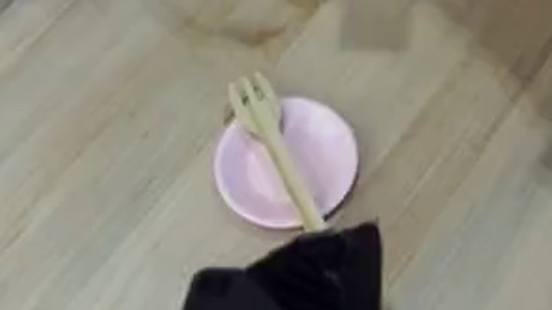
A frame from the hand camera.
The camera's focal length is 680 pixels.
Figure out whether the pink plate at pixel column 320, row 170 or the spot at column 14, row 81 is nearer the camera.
the pink plate at pixel column 320, row 170

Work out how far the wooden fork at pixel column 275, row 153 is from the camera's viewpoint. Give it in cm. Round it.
roughly 38 cm

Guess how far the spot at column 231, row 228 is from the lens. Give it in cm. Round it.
roughly 38 cm

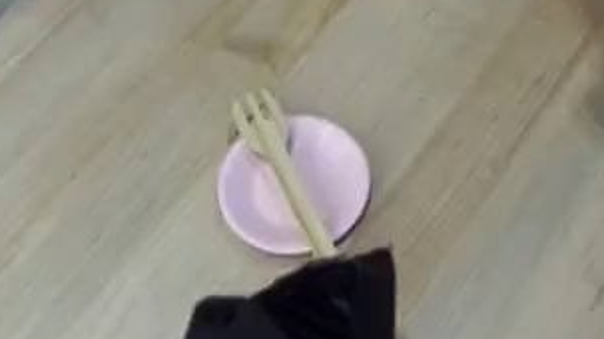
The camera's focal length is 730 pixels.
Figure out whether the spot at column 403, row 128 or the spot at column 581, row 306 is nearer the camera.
the spot at column 581, row 306

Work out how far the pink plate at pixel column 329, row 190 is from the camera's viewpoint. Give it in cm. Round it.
roughly 38 cm

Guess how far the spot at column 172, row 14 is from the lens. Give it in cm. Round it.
roughly 46 cm

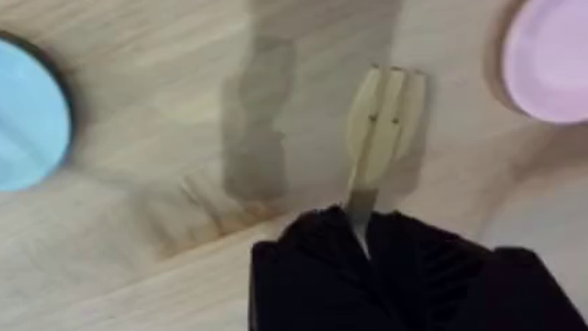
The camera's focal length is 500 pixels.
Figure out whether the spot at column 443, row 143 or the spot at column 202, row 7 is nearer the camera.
the spot at column 202, row 7

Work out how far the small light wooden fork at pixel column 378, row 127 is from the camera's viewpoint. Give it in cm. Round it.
roughly 19 cm

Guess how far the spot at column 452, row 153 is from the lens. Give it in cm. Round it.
roughly 28 cm

